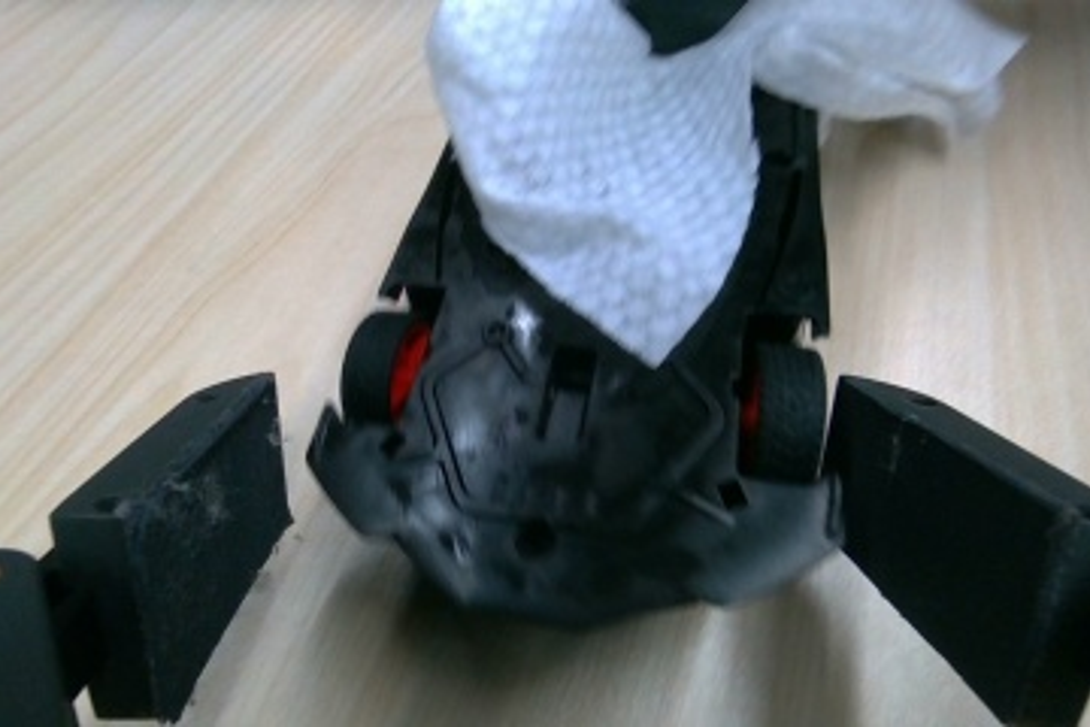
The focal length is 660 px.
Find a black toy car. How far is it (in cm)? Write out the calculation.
Location: (594, 489)
Endpoints: (342, 386), (801, 346)
Size in the image = sqrt((801 - 342)^2 + (386 - 346)^2) = 461 px
Actual size: about 5.8 cm
Distance = focal length * actual size / size in the image = 660 * 5.8 / 461 = 8.3 cm
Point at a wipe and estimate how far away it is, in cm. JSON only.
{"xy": [597, 128], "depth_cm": 10.2}
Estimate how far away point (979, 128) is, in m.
0.162
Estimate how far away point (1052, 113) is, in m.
0.164
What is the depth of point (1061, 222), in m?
0.143
